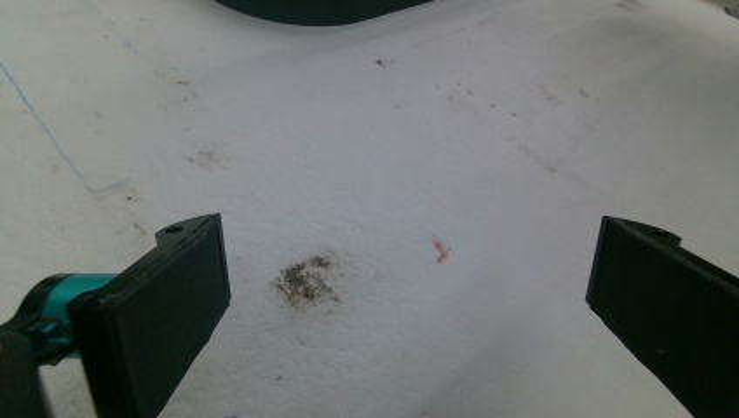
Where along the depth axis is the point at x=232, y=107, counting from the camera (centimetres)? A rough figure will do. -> 19
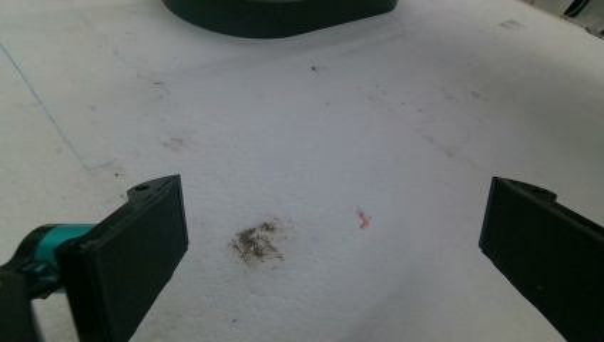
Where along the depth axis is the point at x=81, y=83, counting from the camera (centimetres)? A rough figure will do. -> 18
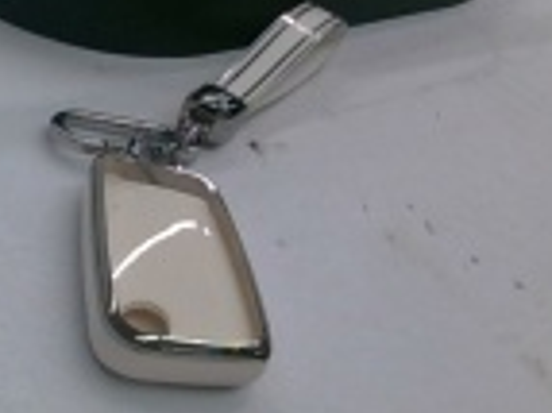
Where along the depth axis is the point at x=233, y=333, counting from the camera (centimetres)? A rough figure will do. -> 19
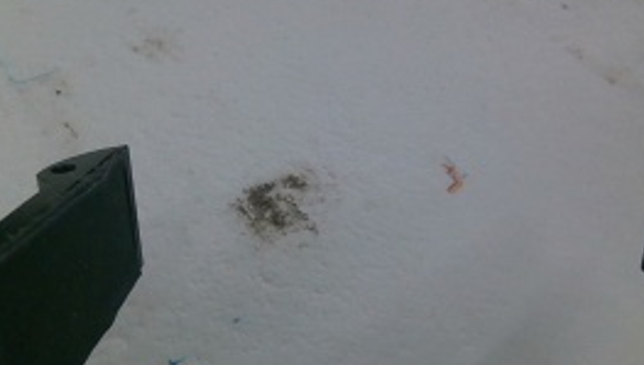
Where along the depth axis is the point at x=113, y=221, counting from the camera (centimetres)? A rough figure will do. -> 9
